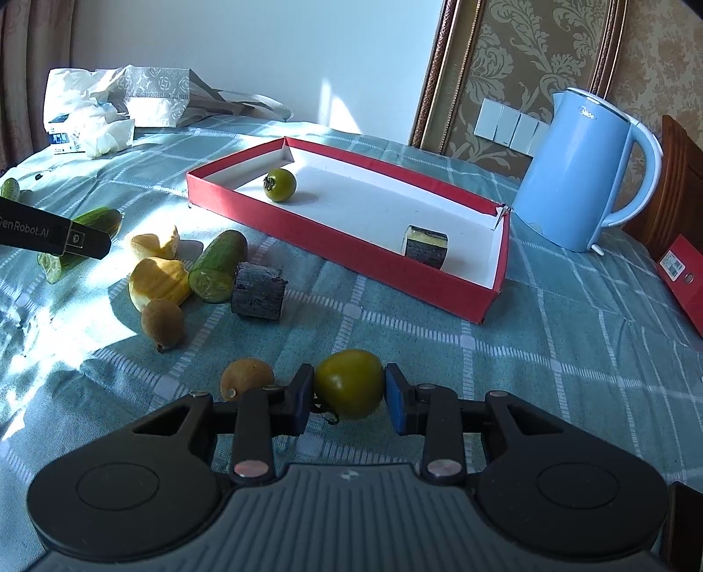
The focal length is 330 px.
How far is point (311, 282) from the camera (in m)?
0.258
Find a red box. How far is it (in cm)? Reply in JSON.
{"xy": [350, 207], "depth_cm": 35.6}
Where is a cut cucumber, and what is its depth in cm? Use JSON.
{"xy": [211, 279], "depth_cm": 20.7}
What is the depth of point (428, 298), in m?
0.254
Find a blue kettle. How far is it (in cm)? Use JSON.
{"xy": [567, 193], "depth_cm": 38.0}
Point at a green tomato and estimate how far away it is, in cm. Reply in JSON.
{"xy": [279, 183], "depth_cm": 31.7}
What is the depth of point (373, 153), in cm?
53.4
